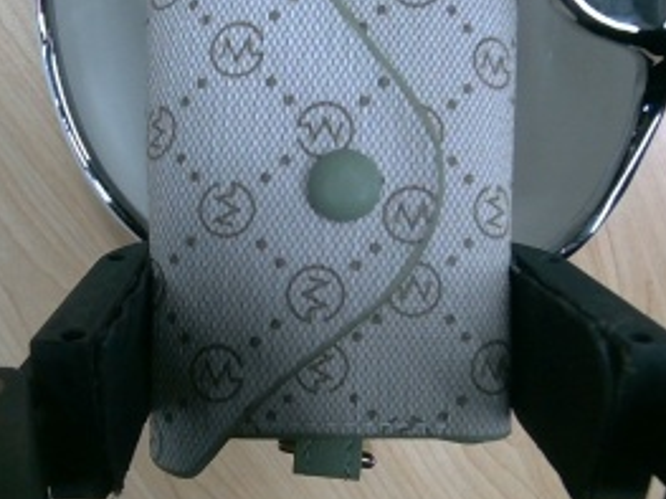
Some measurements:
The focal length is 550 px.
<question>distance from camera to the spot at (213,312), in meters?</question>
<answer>Roughly 0.079 meters from the viewpoint.</answer>
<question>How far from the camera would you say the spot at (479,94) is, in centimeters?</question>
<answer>Approximately 8.0 centimeters.</answer>
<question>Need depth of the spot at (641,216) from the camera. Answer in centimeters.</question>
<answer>It's about 26.3 centimeters away.</answer>
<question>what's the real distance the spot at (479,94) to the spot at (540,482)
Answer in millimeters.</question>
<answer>Approximately 258 millimeters.</answer>
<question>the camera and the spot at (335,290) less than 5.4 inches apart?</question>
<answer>Yes.</answer>
